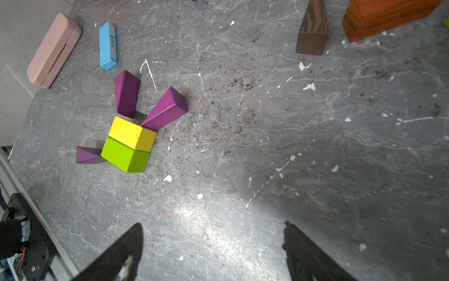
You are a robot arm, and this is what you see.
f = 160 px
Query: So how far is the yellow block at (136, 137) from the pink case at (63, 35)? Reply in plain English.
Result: approx 34 centimeters
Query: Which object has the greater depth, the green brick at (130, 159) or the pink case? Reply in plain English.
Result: The pink case is farther.
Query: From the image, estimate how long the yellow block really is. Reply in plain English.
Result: About 6 centimeters, I think.
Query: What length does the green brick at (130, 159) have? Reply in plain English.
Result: Probably 7 centimeters.
